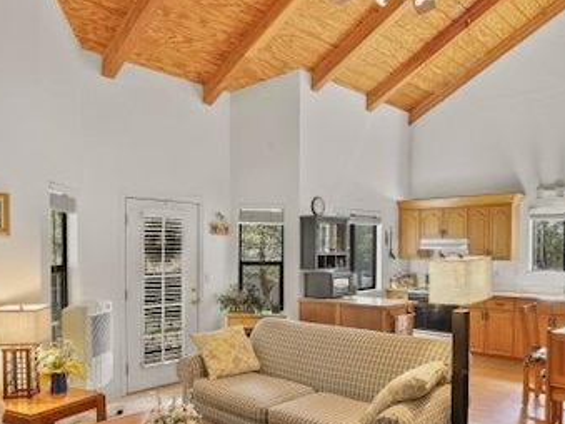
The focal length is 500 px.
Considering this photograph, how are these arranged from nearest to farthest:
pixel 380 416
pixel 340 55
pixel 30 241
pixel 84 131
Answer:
1. pixel 380 416
2. pixel 30 241
3. pixel 84 131
4. pixel 340 55

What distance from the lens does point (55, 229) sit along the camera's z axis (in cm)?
487

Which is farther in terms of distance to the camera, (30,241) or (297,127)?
(297,127)

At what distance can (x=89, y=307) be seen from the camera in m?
4.67

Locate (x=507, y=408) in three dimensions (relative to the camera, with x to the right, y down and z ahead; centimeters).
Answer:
(221, 192, 473)

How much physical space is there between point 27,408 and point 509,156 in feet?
22.1

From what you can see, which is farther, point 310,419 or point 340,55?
point 340,55

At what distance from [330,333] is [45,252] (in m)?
2.53

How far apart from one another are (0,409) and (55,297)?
2.00m

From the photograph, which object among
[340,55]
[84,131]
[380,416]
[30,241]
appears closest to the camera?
[380,416]

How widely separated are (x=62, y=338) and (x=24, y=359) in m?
0.85

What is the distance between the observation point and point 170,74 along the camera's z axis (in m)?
6.02

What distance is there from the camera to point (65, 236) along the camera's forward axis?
16.7 ft

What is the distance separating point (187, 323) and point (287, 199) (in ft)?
6.37

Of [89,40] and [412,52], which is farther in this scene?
[412,52]

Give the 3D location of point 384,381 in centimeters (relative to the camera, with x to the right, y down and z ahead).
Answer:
(74, 123, 354)

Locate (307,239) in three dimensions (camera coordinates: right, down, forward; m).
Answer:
(0.31, 0.35, 6.23)

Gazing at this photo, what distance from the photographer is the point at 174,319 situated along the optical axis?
232 inches

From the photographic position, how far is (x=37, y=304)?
4.15 metres

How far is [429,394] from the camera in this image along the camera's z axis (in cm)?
313

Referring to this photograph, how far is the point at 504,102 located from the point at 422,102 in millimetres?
1263

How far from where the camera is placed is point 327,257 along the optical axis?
6.52 metres

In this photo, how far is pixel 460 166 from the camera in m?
7.79
